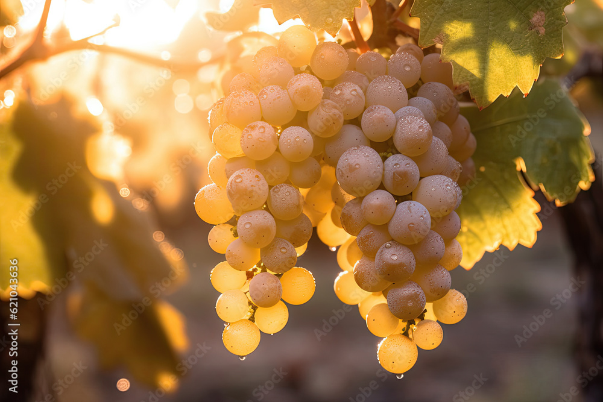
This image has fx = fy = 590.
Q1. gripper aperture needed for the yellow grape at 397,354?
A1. 1.4 cm

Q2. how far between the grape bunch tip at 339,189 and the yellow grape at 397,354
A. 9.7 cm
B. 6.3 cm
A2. B

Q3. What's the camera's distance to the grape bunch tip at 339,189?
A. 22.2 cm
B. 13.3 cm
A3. A

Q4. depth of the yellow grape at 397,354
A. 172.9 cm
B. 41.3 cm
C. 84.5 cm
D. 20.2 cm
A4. D

